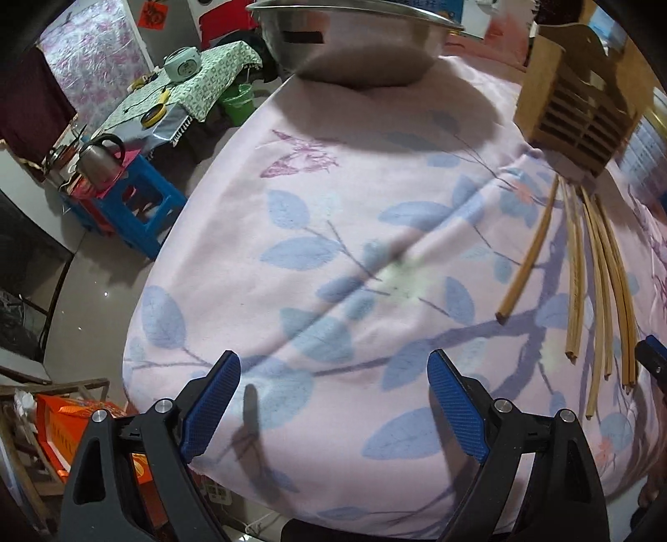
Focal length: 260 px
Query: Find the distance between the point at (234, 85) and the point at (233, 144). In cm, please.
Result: 172.5 cm
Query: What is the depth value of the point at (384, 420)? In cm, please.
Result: 11.5 cm
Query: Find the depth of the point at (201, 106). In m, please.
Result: 1.037 m
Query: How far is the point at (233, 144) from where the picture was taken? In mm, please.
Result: 210 mm
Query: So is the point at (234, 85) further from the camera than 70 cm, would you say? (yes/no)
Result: yes
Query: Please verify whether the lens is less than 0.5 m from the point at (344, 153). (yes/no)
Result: yes
